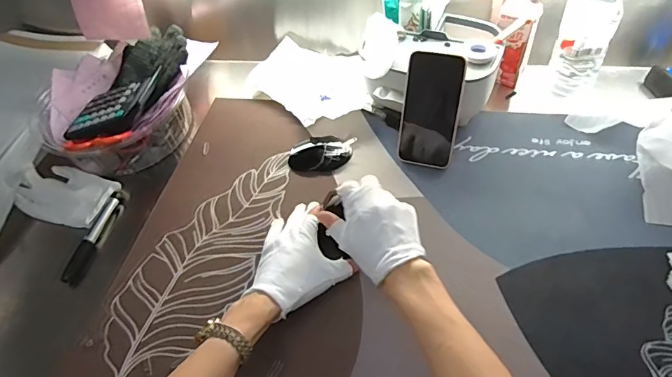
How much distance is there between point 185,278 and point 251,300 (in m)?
0.15

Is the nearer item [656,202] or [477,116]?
[656,202]

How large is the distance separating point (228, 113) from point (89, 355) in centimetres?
39.4

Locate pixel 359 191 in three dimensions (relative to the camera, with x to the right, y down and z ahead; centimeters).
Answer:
(2.8, 0.2, 50.7)

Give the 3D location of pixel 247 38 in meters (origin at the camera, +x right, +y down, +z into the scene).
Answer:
(-0.196, -0.335, 0.970)

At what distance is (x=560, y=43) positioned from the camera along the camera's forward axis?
607 mm

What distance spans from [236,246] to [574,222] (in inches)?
17.19

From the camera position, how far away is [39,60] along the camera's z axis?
848mm

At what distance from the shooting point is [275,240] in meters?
0.55

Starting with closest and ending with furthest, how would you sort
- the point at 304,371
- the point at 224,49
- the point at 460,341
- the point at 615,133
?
the point at 460,341 < the point at 304,371 < the point at 615,133 < the point at 224,49

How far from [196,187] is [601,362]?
547 mm

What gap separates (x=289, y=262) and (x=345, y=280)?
70mm

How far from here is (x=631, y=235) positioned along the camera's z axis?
0.53 metres

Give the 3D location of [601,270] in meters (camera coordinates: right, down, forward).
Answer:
(0.307, 0.094, 0.504)

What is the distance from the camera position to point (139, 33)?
74.5 cm

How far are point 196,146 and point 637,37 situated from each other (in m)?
0.76

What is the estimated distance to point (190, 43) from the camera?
0.71 meters

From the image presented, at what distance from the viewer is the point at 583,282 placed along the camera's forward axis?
0.50 metres

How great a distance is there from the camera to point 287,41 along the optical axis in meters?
0.78

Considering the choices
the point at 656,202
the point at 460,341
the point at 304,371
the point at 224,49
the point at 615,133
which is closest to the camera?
the point at 460,341

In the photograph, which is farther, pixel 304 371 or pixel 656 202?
pixel 656 202

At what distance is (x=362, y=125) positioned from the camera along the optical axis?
69.1 cm

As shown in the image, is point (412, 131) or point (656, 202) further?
point (412, 131)
